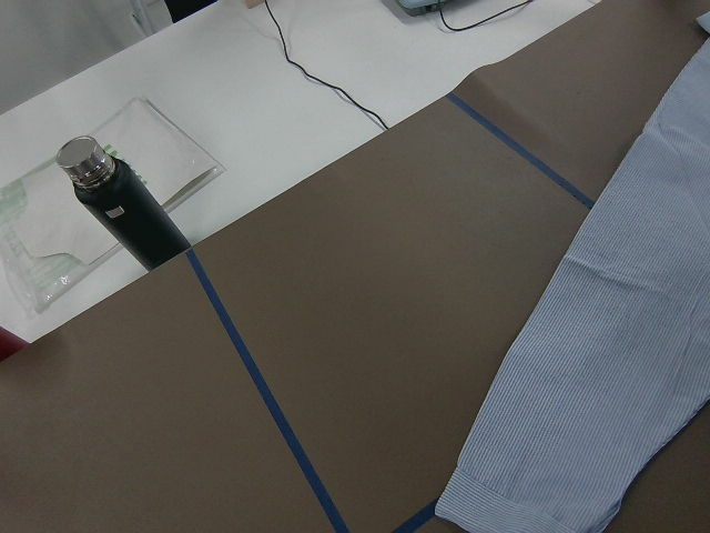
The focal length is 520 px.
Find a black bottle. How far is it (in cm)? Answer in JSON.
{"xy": [107, 185], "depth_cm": 59.4}
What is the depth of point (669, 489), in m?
0.41
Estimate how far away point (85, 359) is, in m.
0.58
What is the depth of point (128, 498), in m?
0.49
